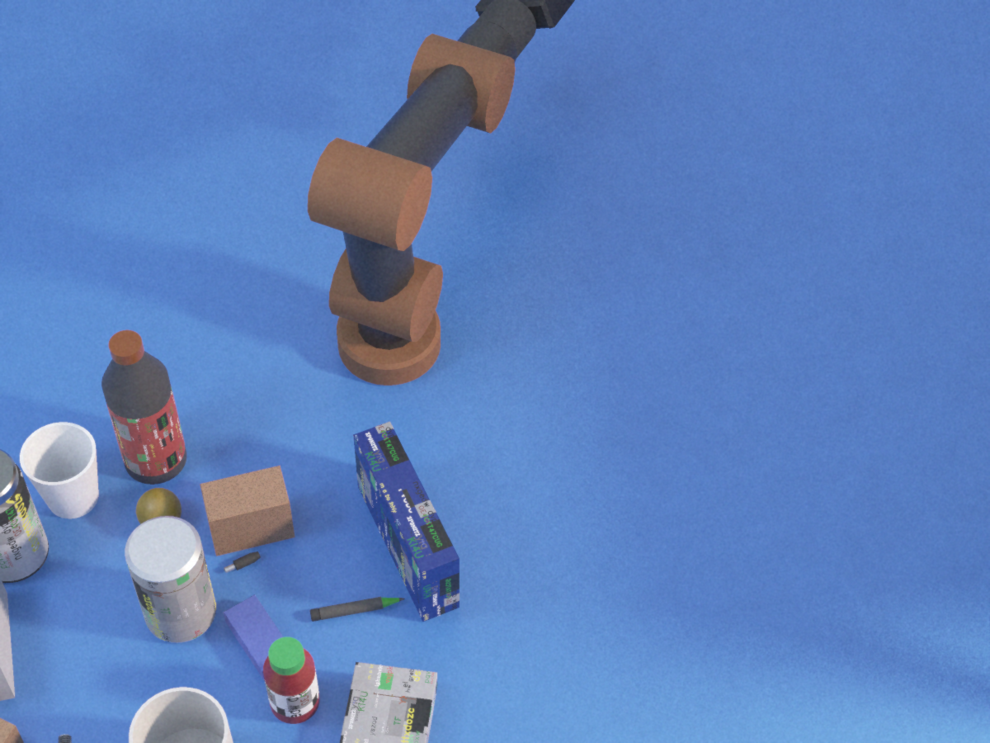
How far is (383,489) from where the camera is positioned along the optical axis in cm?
156.0

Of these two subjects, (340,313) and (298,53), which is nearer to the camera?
(340,313)

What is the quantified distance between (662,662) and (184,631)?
0.436 m

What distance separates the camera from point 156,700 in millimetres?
1451

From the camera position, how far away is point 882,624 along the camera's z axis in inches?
62.65

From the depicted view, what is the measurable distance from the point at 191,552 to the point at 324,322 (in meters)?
0.379

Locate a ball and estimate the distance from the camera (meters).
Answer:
(157, 504), 1.606 meters

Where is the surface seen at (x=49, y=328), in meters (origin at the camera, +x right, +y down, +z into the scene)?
(-0.463, -0.044, 1.779)

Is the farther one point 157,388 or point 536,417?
point 536,417

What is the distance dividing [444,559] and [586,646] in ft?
0.540

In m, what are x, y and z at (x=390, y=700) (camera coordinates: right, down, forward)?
(-0.092, 0.290, 1.508)

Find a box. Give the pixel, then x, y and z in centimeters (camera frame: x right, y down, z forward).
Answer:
[407,522], at (-7.9, 13.6, 154.0)

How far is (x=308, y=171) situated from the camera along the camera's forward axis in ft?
6.282

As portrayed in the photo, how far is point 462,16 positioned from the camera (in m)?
2.067

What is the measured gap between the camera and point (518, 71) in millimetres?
2013

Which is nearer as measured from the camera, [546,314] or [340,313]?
[340,313]

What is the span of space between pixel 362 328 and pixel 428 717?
0.417m

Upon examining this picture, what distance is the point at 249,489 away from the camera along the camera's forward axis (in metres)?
1.592

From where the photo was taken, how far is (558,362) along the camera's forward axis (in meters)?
1.763
